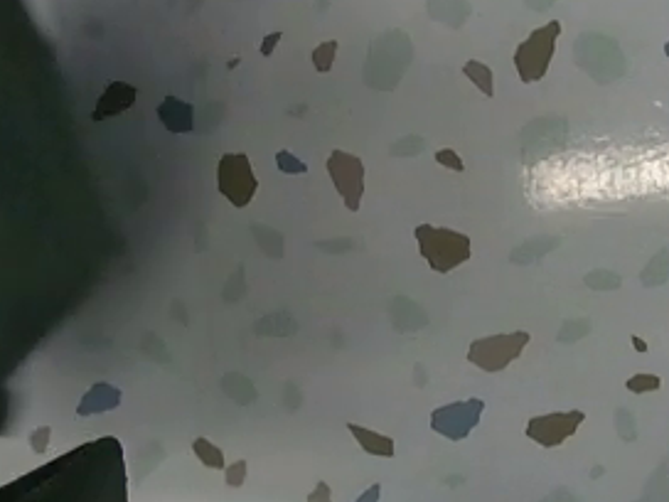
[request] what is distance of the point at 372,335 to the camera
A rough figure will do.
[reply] 0.33m
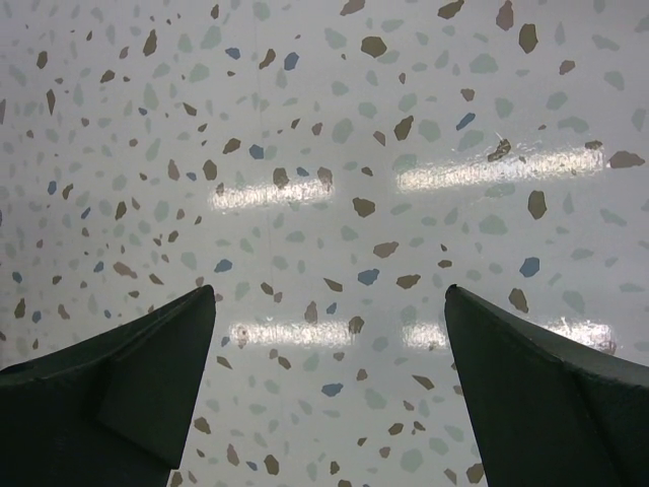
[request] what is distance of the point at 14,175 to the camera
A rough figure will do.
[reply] 0.44m
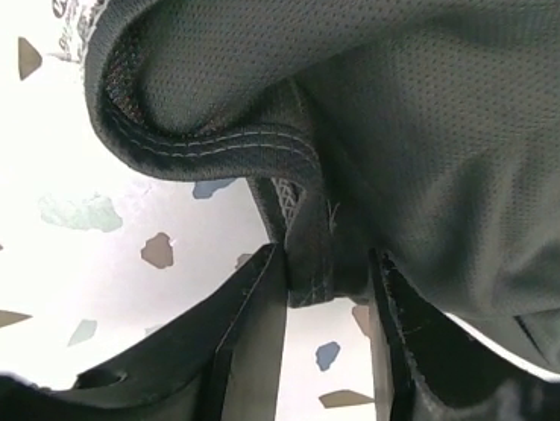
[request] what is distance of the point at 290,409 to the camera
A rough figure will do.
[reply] 0.19m
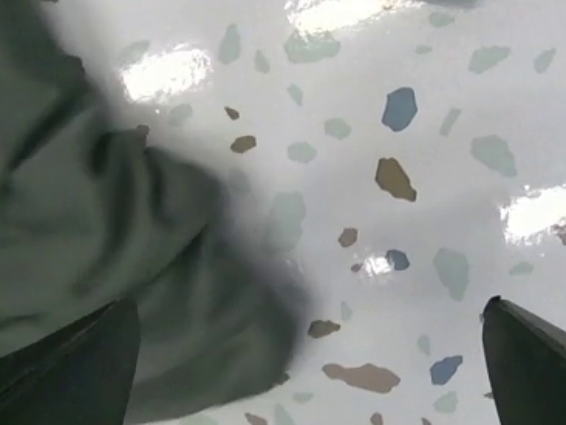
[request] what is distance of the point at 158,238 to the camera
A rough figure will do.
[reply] 0.21m
